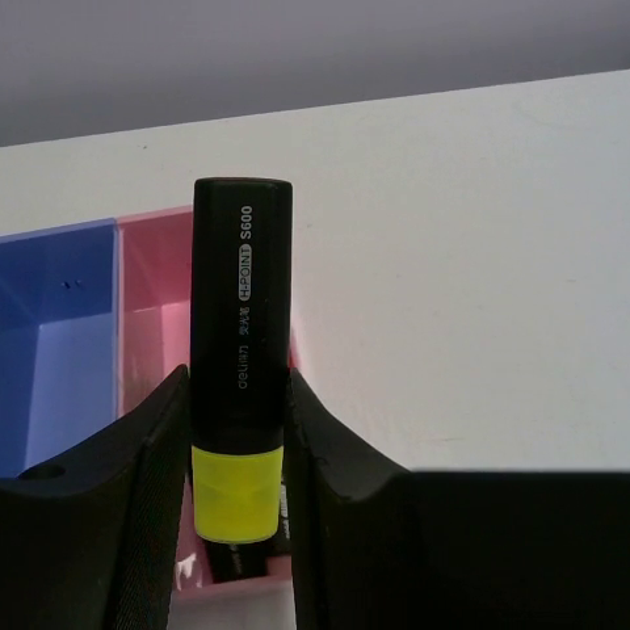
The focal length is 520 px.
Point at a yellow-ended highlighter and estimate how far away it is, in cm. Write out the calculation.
Location: (240, 301)
Endpoints: (191, 359), (287, 361)
Span in the image = √((287 - 191)² + (361 - 359)²) = 96 px
Actual span ≈ 2.5 cm
Distance from the camera = focal length · actual span / span in the image = 520 · 2.5 / 96 = 13.5 cm
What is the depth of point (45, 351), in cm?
29.5
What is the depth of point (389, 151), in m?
0.357
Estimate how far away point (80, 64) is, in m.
0.384
